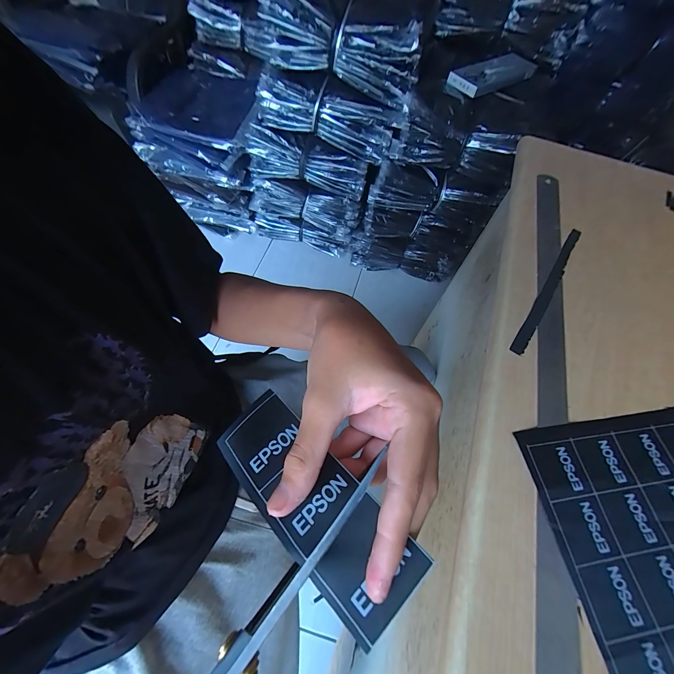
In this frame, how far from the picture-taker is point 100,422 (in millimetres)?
219

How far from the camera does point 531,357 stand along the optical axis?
0.965ft

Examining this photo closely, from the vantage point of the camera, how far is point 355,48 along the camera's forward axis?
0.757 metres

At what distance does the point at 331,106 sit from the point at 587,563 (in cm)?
103.9

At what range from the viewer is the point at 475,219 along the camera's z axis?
3.125ft

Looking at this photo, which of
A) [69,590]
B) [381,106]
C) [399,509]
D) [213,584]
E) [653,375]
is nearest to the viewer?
[399,509]

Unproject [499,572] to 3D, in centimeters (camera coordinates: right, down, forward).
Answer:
(11.0, 15.9, 21.1)

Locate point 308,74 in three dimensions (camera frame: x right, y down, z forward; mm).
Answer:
(-75, -693, 825)

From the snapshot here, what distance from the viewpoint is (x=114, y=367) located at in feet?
0.700

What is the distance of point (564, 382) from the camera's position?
11.19 inches

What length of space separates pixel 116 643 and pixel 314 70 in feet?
3.677

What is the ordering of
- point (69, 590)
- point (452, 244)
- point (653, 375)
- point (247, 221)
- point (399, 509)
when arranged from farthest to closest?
1. point (247, 221)
2. point (452, 244)
3. point (653, 375)
4. point (69, 590)
5. point (399, 509)

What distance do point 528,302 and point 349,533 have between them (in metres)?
0.288

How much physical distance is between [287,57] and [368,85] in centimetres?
22.4

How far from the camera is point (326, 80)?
0.830 meters

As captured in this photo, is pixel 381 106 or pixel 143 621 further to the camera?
pixel 381 106

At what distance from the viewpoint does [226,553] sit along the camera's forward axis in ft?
1.145

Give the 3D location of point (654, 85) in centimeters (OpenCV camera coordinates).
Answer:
(90.4, -71.5, 89.0)

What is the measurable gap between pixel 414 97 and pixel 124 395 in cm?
93.8

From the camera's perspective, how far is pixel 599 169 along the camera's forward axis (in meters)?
0.452

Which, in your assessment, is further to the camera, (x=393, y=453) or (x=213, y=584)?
(x=213, y=584)

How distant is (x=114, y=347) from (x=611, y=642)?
0.371 meters

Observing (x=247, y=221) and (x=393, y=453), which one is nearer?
(x=393, y=453)
